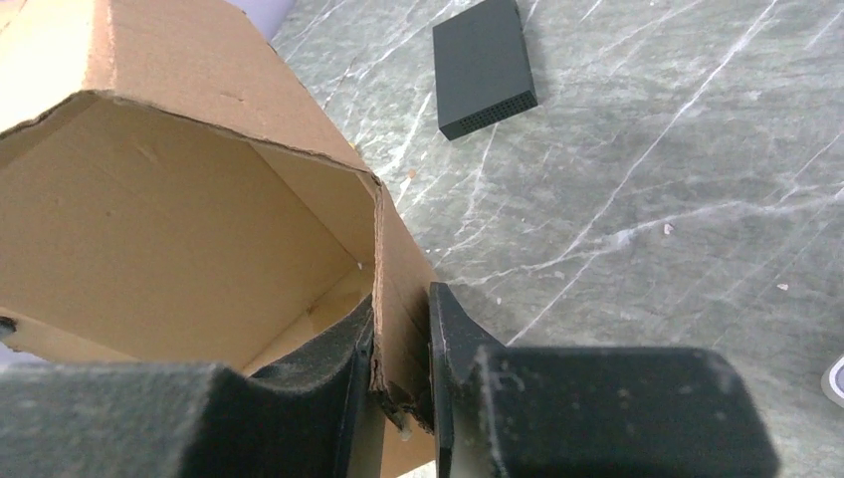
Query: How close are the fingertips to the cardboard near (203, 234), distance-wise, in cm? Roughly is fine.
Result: 24 centimetres.
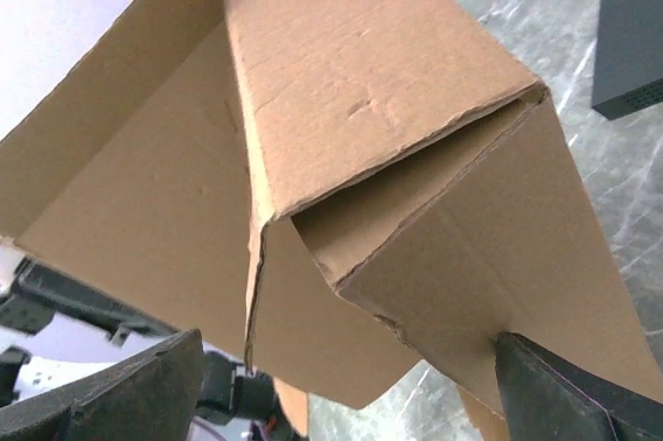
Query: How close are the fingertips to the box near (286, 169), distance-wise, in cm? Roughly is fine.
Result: 6 centimetres.
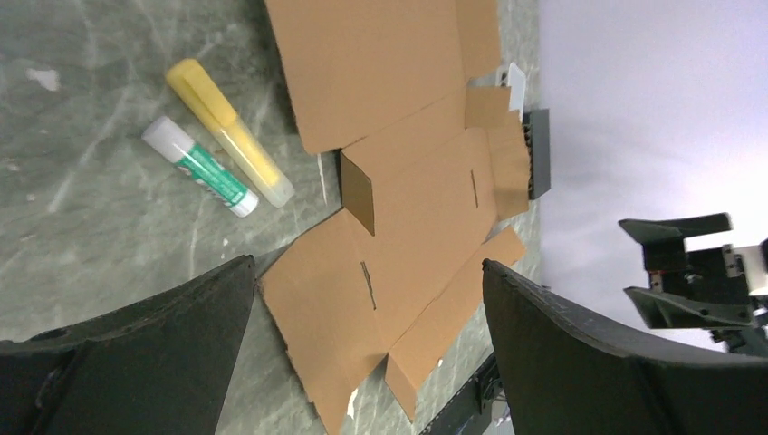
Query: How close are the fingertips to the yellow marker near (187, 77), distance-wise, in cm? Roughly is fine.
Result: 18 centimetres.
